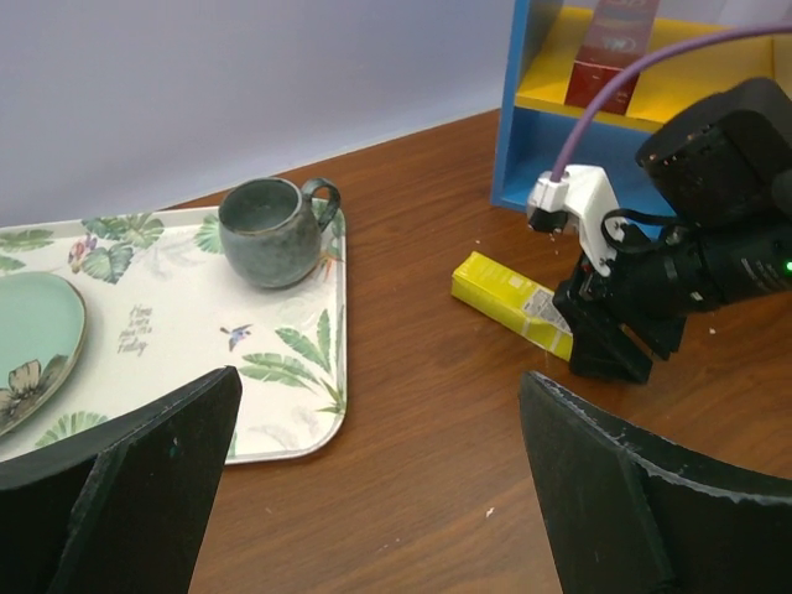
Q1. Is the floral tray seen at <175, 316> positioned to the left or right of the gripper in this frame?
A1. left

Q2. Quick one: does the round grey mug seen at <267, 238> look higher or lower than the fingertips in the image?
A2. higher

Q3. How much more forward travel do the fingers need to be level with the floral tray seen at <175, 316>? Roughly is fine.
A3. 23 cm

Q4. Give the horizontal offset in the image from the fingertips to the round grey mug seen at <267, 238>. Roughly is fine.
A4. 11 cm to the left

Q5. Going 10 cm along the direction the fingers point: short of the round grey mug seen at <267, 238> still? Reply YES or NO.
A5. YES

